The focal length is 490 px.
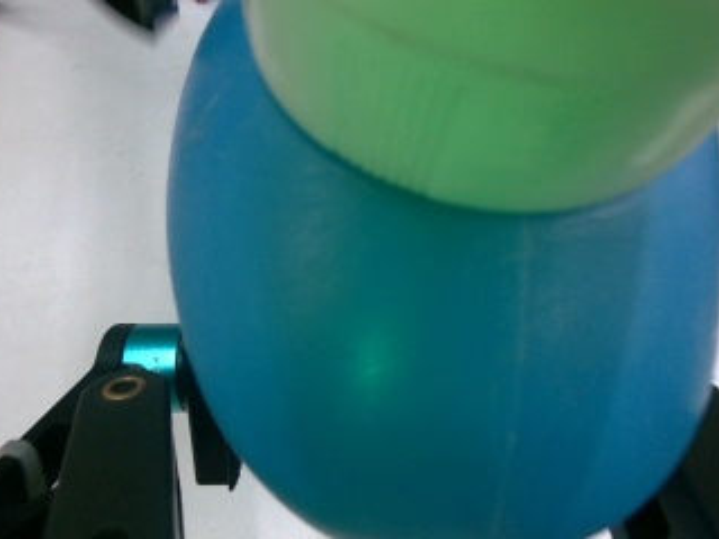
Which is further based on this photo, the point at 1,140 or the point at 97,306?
the point at 1,140

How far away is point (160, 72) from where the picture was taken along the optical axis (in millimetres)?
317

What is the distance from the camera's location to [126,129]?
11.58 inches

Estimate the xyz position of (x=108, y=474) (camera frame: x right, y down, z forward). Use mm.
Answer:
(-31, 26, 58)

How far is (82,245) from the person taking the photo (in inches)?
10.12

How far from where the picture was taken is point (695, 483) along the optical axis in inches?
2.56

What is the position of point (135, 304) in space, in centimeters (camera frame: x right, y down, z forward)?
(-11.8, 1.8, 24.8)

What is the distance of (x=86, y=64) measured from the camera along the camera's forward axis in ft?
1.024

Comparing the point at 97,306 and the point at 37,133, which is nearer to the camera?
the point at 97,306

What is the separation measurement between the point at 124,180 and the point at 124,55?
0.345 ft

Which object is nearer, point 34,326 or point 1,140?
point 34,326

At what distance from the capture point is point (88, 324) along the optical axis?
0.240 metres

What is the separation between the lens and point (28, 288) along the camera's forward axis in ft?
0.797

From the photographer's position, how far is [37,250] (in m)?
0.252

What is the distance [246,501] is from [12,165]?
0.236 m

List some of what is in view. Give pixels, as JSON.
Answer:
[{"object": "bottle", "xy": [425, 337]}]

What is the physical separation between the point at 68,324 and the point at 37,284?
31 mm

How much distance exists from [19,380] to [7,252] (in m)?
0.074
